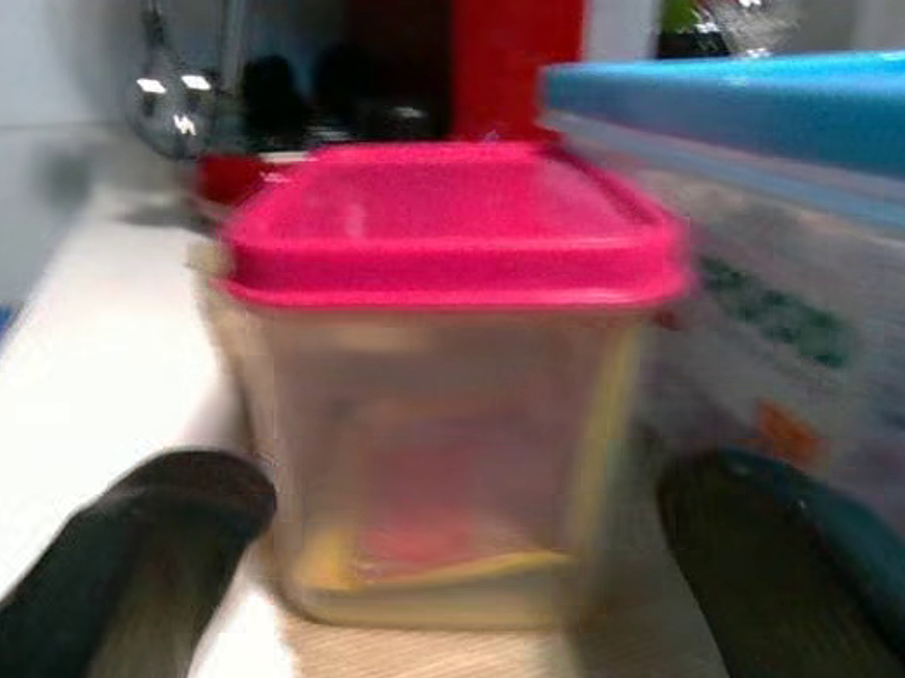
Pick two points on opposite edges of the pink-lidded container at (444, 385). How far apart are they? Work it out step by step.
Physical span: about 5.5 cm
Endpoints: (247, 385), (633, 385)
Span in the image = 633 - 247 = 386 px
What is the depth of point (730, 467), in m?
0.09
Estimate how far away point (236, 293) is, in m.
0.10
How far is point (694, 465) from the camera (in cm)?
9.7
